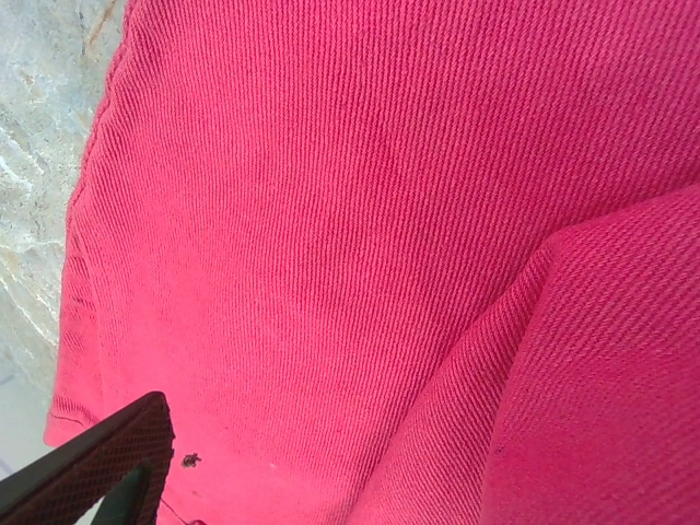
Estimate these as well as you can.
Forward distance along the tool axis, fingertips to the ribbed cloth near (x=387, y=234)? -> Roughly 34 mm
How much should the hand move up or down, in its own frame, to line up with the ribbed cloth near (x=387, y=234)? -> 29 mm up
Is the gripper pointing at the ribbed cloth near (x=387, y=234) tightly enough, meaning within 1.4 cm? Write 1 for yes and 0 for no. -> 0
